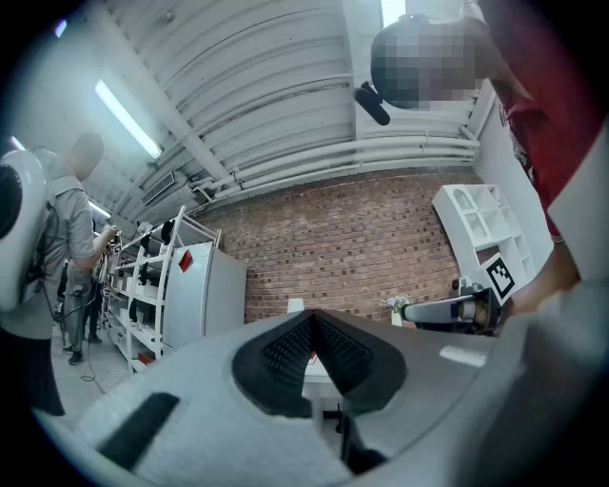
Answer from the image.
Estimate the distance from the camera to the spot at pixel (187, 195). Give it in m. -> 1.78 m
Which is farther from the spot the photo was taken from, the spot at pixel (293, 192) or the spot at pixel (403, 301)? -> The spot at pixel (293, 192)
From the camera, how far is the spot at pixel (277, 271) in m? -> 1.44 m
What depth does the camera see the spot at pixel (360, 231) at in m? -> 1.40 m
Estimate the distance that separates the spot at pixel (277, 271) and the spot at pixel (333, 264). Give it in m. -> 0.57 m
